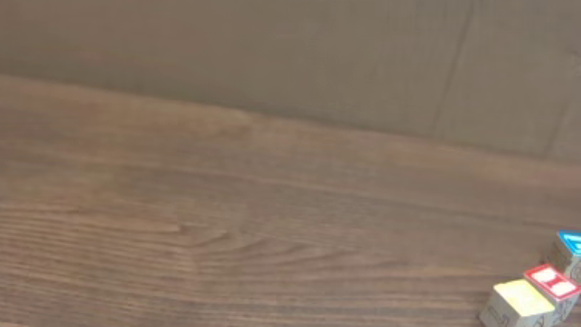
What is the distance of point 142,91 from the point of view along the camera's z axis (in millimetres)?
628

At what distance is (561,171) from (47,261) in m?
0.55

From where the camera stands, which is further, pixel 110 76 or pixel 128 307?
pixel 110 76

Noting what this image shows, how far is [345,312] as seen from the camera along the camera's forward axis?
0.34 metres

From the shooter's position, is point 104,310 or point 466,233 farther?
point 466,233

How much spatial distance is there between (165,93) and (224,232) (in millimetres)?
289

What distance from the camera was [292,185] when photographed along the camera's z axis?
0.48m

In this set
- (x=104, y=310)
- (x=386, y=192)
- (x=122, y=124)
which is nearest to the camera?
(x=104, y=310)

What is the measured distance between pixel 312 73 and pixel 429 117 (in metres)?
0.15

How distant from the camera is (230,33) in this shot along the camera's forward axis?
1.924 ft

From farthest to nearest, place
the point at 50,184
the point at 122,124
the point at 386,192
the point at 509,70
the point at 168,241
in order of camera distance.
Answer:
the point at 509,70 > the point at 122,124 > the point at 386,192 > the point at 50,184 > the point at 168,241

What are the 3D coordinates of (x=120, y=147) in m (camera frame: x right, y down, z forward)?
(-0.170, -0.016, 0.498)

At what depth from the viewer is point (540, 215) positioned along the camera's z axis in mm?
497

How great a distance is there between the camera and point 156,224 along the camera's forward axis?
1.296 ft

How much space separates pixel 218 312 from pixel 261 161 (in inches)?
8.53

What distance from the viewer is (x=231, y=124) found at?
0.58 metres

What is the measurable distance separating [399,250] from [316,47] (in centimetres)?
27.8

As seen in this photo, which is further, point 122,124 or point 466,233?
point 122,124

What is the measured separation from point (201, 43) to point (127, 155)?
0.595 feet

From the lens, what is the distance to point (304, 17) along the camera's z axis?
573 millimetres

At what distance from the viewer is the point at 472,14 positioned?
560 millimetres

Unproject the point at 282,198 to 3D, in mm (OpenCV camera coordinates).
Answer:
(-7, 32, 455)

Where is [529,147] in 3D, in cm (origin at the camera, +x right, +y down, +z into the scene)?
(29.7, -2.0, 63.0)
